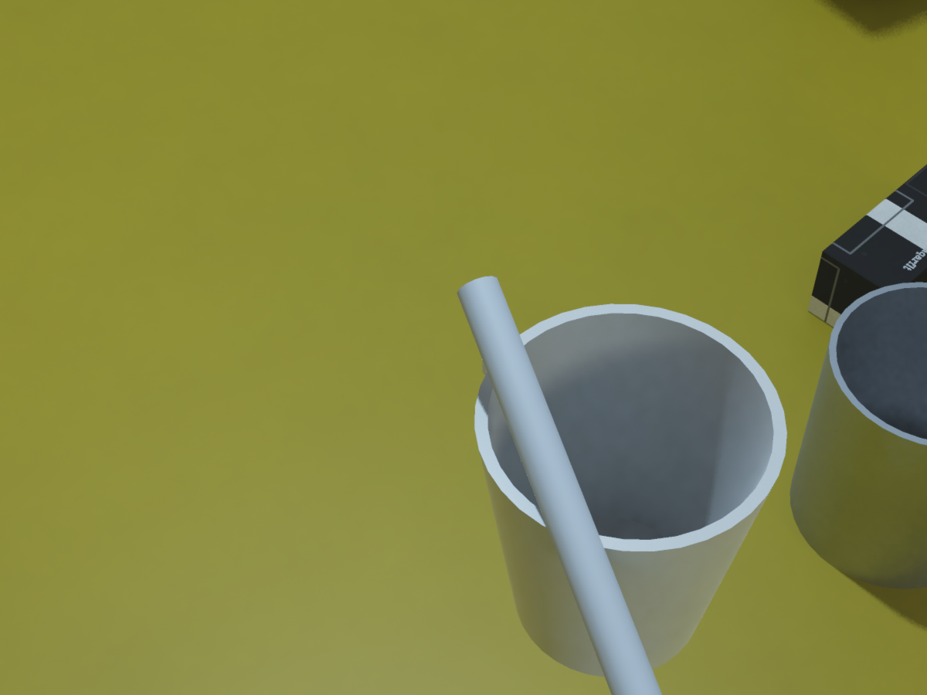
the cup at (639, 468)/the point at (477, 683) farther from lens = point at (477, 683)
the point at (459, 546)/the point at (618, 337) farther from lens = point at (459, 546)
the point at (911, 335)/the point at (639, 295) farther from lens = point at (639, 295)
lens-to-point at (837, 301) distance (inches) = 30.9
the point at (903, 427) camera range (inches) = 29.4
